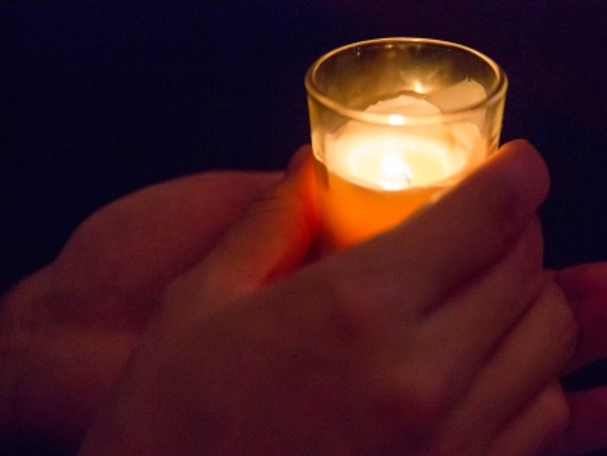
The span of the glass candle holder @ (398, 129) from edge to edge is 50 millimetres.
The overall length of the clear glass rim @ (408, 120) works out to 54 millimetres.
